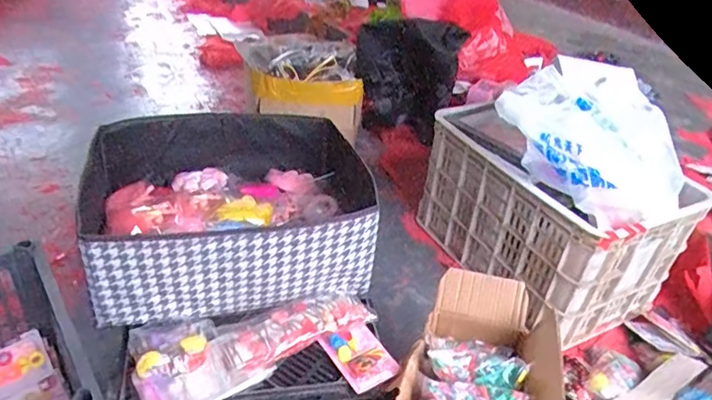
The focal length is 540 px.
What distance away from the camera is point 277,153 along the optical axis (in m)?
1.000

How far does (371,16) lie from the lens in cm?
209.4

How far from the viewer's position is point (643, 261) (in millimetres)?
1054

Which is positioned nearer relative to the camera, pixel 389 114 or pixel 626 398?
pixel 626 398

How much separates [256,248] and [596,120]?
0.713 meters

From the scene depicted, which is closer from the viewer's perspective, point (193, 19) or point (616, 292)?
point (616, 292)

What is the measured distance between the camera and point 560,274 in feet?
3.268

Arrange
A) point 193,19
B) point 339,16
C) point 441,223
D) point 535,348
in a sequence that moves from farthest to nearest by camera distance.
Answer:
point 193,19
point 339,16
point 441,223
point 535,348

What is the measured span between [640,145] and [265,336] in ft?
2.604

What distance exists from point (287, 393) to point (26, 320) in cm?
45.1

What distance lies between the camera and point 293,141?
1.002 m

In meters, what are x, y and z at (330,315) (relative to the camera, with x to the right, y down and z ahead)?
(-0.037, 0.168, 0.795)

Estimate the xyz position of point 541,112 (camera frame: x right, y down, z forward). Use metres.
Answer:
(0.343, -0.162, 1.006)

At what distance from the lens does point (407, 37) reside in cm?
143.4

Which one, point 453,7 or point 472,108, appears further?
point 453,7

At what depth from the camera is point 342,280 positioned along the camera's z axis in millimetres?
844

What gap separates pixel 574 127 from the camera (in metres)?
1.017

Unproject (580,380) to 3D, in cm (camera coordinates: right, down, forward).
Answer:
(41.4, 33.4, 100.4)

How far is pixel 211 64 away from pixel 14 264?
4.587 feet

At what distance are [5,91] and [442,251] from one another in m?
1.647

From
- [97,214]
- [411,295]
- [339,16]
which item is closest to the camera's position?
[97,214]

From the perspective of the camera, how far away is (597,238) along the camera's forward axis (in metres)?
0.923

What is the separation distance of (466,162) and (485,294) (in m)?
0.391
